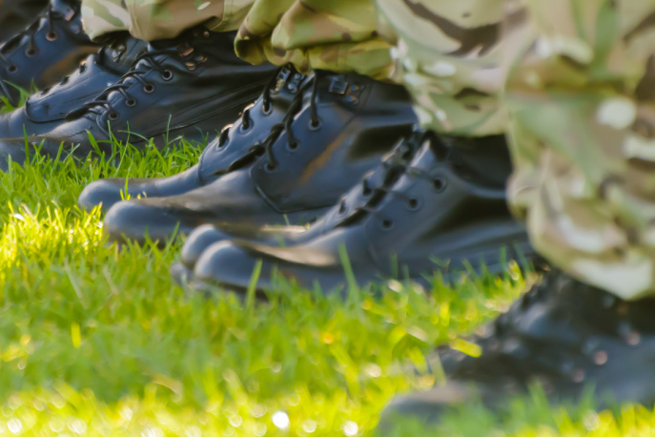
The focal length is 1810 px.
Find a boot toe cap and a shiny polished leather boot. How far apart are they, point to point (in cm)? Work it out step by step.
Boot toe cap: pixel (140, 223), depth ≈ 156.0 cm
Shiny polished leather boot: pixel (384, 226), depth ≈ 144.6 cm
Gap across the image ≈ 19.4 cm
Depth gap = 156.0 − 144.6 = 11.4 cm
Distance = √(gap across the image² + depth gap²) = √(19.4² + 11.4²) = 22.5 cm
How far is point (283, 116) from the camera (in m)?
1.638
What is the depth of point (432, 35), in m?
1.403
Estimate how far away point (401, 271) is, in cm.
143.7
